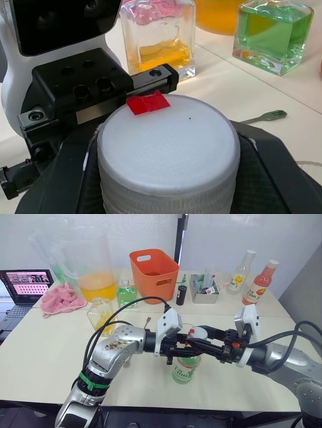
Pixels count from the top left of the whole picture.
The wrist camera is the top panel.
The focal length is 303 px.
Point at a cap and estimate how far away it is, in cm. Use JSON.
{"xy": [169, 151], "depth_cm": 7.5}
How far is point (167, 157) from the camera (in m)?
0.073
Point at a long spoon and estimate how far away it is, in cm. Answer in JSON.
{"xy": [263, 117], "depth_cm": 36.1}
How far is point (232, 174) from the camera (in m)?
0.072
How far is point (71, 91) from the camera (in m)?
0.117
